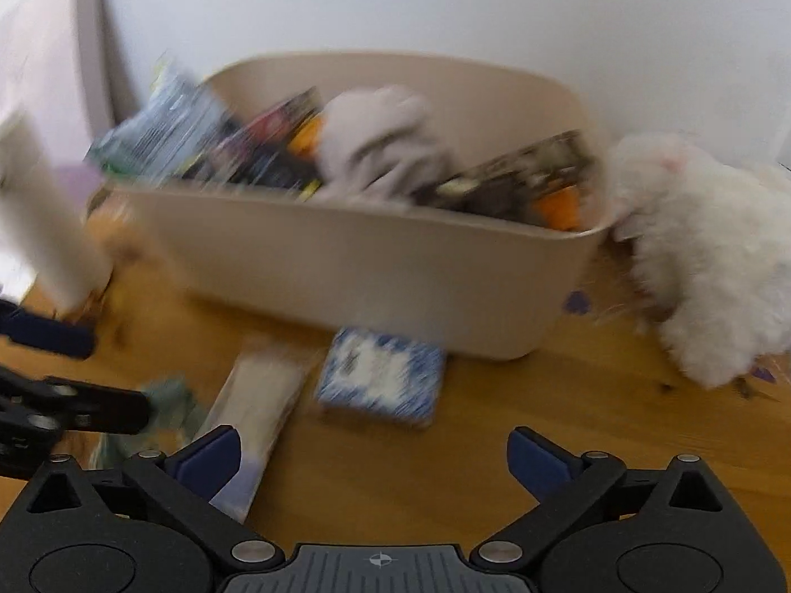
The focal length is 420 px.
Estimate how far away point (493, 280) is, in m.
0.177
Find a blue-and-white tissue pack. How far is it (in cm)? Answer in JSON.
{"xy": [387, 376], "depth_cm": 22.3}
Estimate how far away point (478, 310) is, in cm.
19.9
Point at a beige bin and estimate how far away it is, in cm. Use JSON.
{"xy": [471, 285], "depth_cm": 18.3}
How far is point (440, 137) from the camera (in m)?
0.312
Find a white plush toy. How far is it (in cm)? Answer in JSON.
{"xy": [698, 209], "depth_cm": 19.6}
